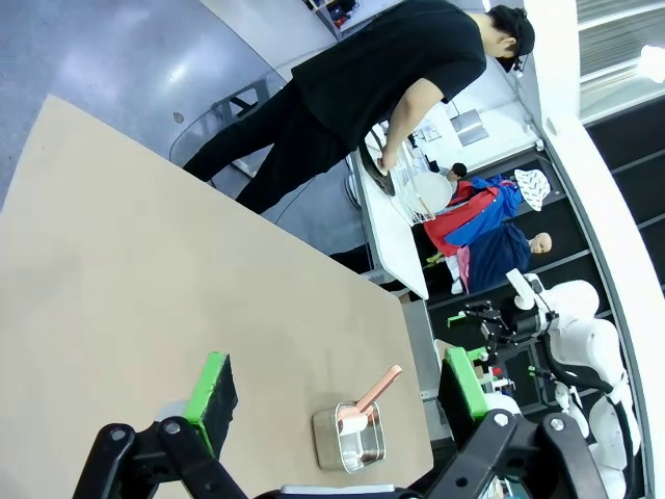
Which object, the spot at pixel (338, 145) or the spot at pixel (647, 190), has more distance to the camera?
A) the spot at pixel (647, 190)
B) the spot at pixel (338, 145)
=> A) the spot at pixel (647, 190)
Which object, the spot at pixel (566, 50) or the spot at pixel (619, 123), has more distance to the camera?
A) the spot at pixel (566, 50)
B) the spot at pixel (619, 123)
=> B) the spot at pixel (619, 123)
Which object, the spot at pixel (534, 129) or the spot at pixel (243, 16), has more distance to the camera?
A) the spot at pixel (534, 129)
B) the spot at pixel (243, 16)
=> A) the spot at pixel (534, 129)
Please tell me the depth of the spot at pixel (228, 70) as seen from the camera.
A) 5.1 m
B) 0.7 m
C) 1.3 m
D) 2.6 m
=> D) 2.6 m
